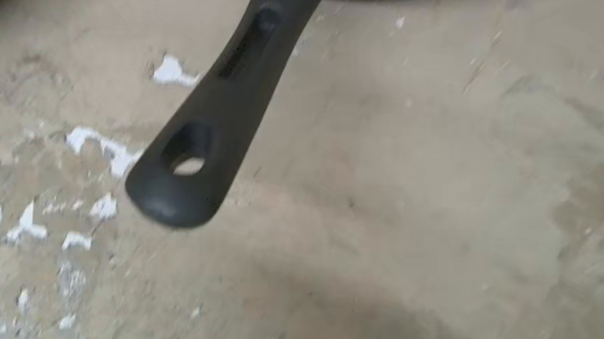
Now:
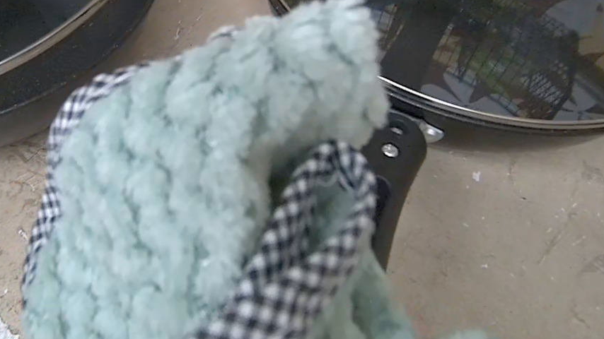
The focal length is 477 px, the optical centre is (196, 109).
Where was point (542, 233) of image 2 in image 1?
[466, 65]
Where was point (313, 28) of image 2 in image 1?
moved
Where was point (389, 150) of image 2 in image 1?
out of view
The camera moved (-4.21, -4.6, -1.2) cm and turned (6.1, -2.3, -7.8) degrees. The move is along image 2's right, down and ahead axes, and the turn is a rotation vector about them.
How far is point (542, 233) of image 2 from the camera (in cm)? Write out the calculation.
Match in image 1: (466, 65)
Lens distortion: small, but non-square pixels can throw off triangulation
Estimated depth: about 31.9 cm
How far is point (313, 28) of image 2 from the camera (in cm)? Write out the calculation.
Match in image 1: it moved, so can't triangulate
Estimated depth: about 8.0 cm
